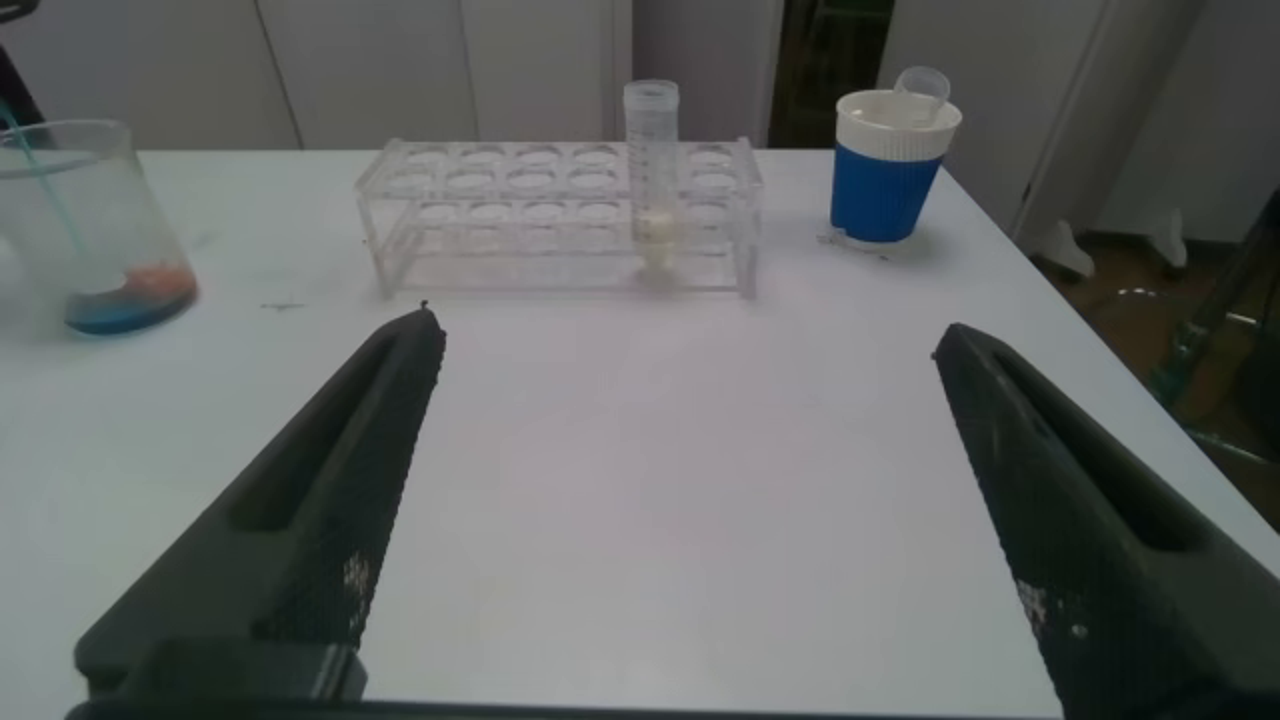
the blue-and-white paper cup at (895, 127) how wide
6.4 cm
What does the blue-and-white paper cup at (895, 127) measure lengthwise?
10.1 cm
